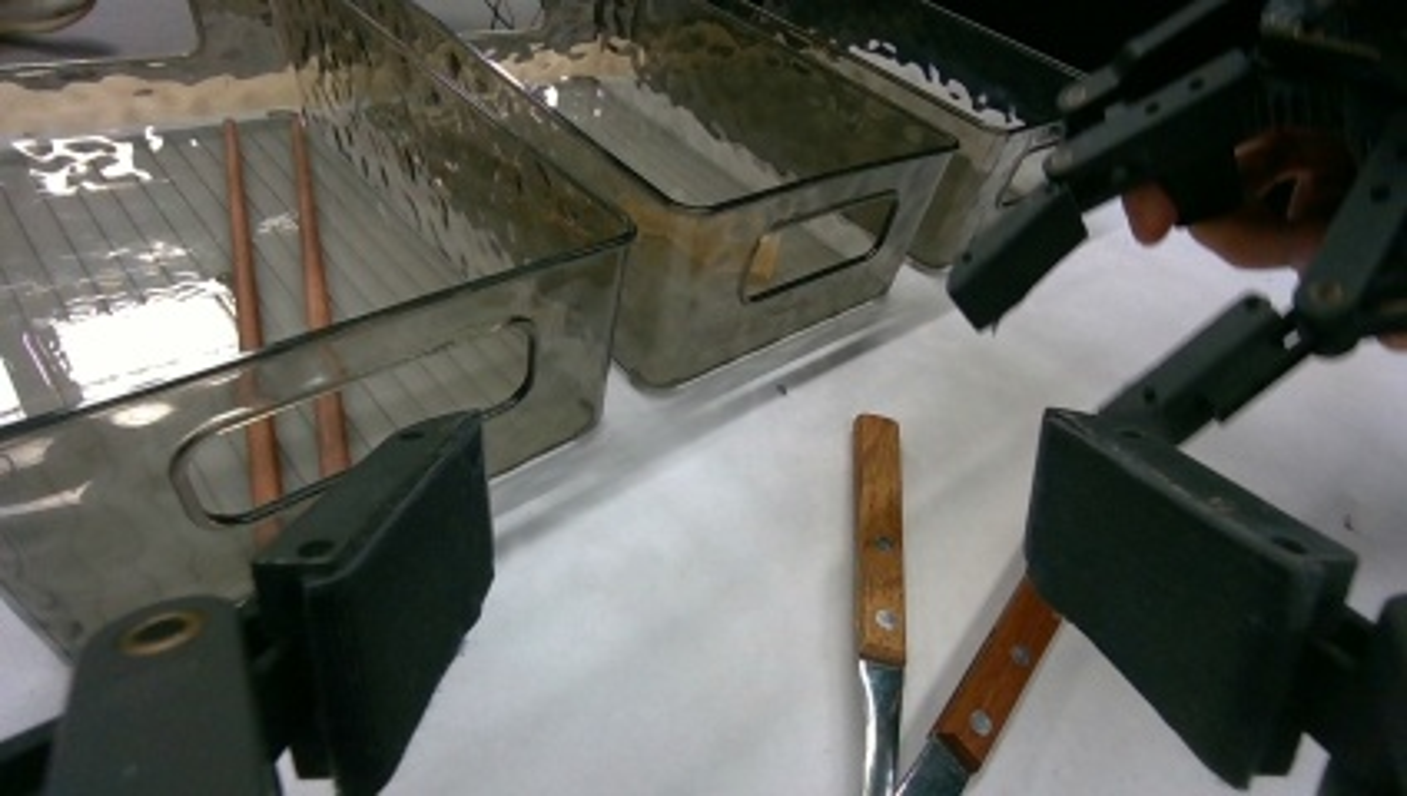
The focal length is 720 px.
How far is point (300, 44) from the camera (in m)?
0.33
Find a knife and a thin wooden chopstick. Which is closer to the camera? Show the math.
Knife: at (963, 734), depth ≈ 17.9 cm
Thin wooden chopstick: at (247, 290), depth ≈ 24.8 cm
Depths: 17.9 < 24.8
Closer to the camera: knife
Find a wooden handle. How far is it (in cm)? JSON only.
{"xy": [877, 429], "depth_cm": 25.7}
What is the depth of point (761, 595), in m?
0.21
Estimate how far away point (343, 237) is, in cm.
29.0
